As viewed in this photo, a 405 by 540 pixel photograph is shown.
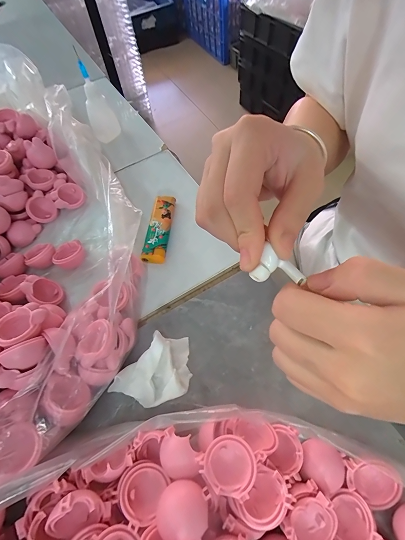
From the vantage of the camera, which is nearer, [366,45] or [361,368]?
[361,368]

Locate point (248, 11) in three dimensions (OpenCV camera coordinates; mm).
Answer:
(210, -1191, 1286)

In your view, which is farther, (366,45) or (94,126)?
(94,126)

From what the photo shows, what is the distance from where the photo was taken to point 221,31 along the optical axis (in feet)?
6.150

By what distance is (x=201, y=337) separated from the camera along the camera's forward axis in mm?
235

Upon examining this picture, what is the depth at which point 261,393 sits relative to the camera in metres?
0.214

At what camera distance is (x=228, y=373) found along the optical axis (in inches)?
8.72

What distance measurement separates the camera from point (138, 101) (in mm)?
1613

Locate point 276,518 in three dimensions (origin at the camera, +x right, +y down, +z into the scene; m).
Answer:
(0.038, 0.128, 0.144)

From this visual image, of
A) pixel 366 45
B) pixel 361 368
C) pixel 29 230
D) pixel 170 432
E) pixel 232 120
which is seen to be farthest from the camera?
pixel 232 120

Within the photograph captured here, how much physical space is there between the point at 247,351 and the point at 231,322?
2.7 centimetres

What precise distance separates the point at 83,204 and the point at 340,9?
0.300 meters

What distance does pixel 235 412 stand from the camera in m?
0.188

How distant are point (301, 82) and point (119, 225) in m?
0.251

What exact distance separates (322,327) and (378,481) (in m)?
0.127

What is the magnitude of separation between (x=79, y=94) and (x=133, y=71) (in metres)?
1.368

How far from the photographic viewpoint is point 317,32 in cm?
26.8

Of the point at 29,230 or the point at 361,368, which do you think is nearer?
the point at 361,368

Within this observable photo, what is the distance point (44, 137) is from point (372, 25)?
1.119 ft

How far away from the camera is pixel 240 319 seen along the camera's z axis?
0.789 ft

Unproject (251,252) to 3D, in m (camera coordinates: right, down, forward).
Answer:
(0.027, -0.010, 0.151)

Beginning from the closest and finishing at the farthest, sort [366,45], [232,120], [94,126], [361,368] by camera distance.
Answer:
[361,368] < [366,45] < [94,126] < [232,120]

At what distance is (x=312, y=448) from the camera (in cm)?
18.3
